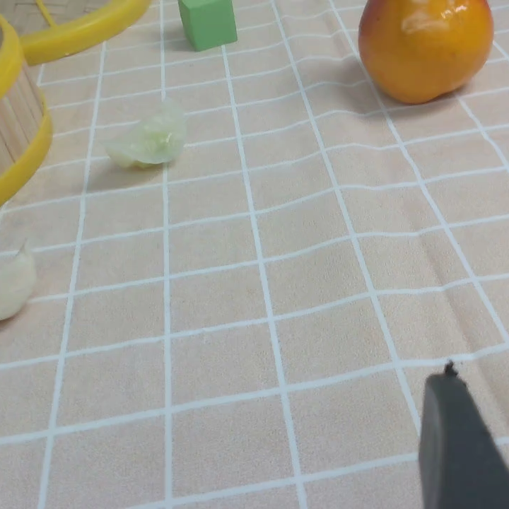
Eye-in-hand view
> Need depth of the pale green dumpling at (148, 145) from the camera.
39.4 centimeters
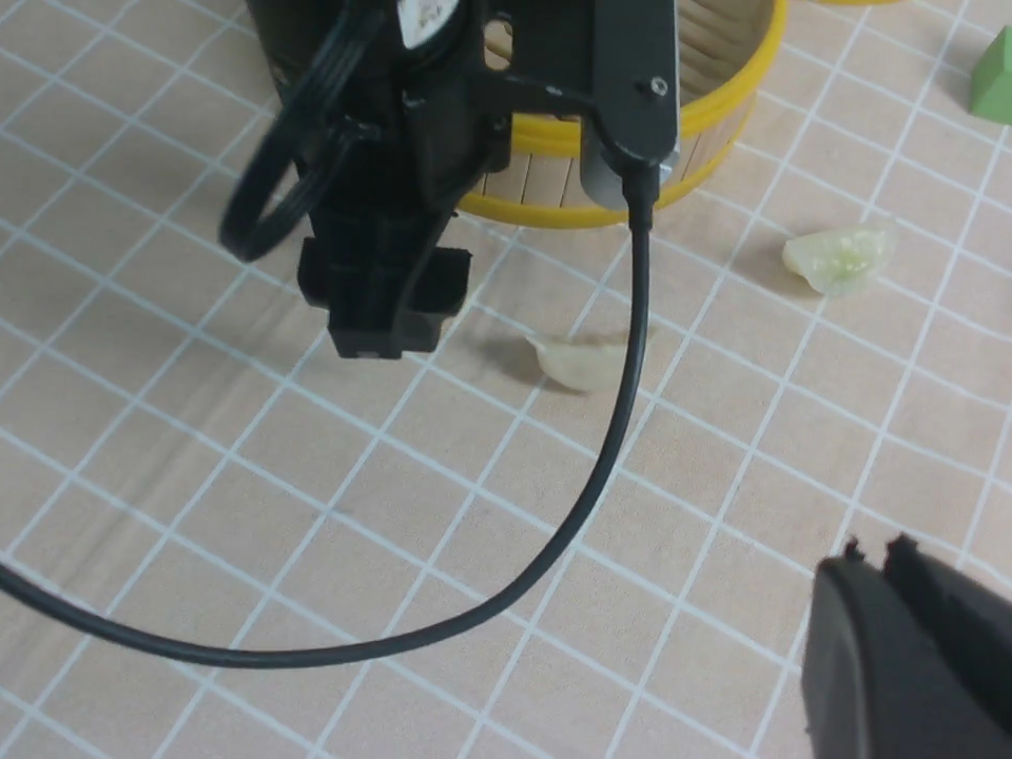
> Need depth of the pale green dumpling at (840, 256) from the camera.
45.1 centimeters
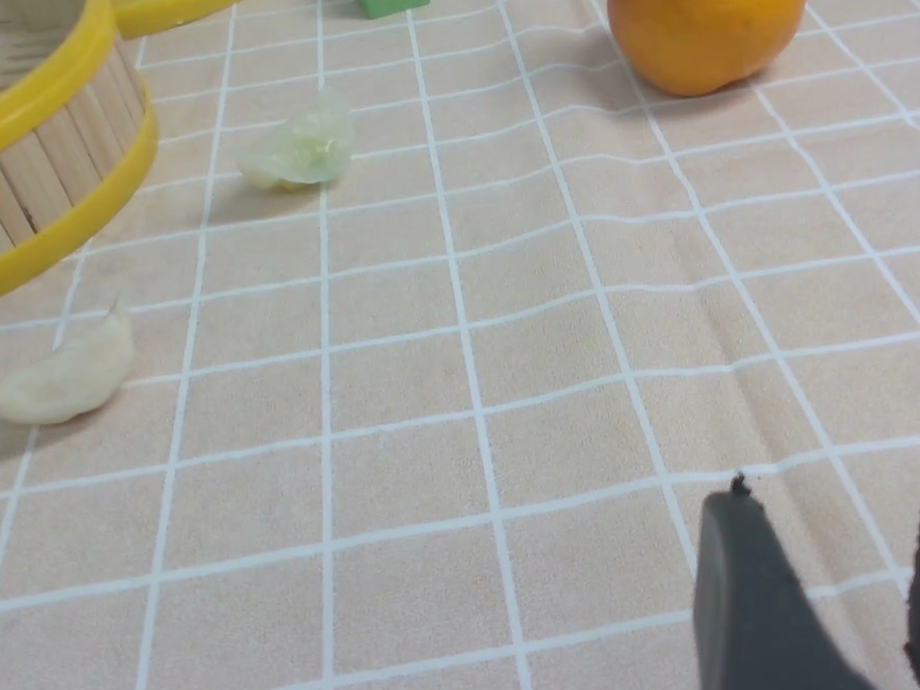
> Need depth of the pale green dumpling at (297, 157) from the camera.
39.4 centimeters
